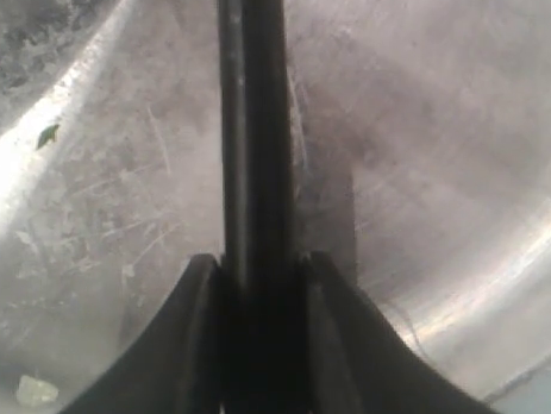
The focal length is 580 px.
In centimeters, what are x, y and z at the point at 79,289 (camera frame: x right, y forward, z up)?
(-4.8, 14.4, -2.0)

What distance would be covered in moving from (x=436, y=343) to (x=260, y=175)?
0.060 metres

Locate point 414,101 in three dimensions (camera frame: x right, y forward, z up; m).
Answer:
(0.033, 0.140, 0.025)

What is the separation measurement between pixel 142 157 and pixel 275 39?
0.149ft

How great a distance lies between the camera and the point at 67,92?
14.4cm

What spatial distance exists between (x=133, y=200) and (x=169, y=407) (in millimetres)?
79

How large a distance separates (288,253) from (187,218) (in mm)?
38

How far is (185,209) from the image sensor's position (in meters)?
0.142

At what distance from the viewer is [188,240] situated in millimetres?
142

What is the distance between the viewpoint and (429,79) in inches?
5.50

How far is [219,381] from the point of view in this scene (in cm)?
8.5

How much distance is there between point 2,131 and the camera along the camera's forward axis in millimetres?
145

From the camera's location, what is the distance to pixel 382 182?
0.141 meters

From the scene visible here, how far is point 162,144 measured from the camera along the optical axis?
142 millimetres

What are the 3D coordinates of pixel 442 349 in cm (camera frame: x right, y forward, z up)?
(3.8, 13.9, -3.3)

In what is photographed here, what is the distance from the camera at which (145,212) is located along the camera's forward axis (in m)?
0.143

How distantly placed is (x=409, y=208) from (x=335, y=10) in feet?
0.168

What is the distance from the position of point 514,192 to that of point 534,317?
2.8 centimetres
